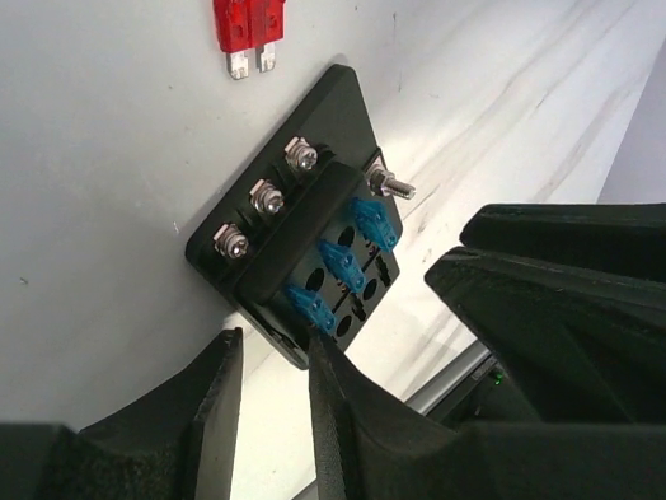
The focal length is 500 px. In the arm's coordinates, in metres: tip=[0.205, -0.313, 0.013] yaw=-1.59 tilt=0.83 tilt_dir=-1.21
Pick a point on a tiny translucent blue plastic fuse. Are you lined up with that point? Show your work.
Tiny translucent blue plastic fuse: at (309, 303)
Spot straight below the gripper: (253, 334)
Offset right in the image ≈ 0.004 m
Offset up in the image ≈ 0.019 m
Image right, in the arm's axes = (cos(yaw), sin(yaw)) = (cos(-1.59), sin(-1.59)) = (-0.019, -1.000)
Image up, in the arm's axes = (-sin(yaw), cos(yaw)) = (1.000, -0.019)
Move = offset right × image right + offset up × image up = 0.004 × (-0.019, -1.000) + 0.019 × (1.000, -0.019) = (0.019, -0.004) m
New position = tip + move = (0.205, -0.313) + (0.019, -0.004) = (0.224, -0.317) m
Distance to move = √(0.019² + (-0.004)²) = 0.019 m
Lined up (within 0.02 m)? 0.019 < 0.02, so yes
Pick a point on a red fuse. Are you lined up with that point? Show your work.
Red fuse: at (247, 10)
Spot straight below the gripper: (253, 334)
Offset right in the image ≈ 0.005 m
Offset up in the image ≈ 0.086 m
Image right, in the arm's axes = (cos(yaw), sin(yaw)) = (cos(-1.59), sin(-1.59)) = (-0.019, -1.000)
Image up, in the arm's axes = (-sin(yaw), cos(yaw)) = (1.000, -0.019)
Move = offset right × image right + offset up × image up = 0.005 × (-0.019, -1.000) + 0.086 × (1.000, -0.019) = (0.086, -0.007) m
New position = tip + move = (0.205, -0.313) + (0.086, -0.007) = (0.291, -0.320) m
Distance to move = √(0.086² + (-0.007)²) = 0.086 m
Lined up (within 0.02 m)? 0.086 ≥ 0.02, so no
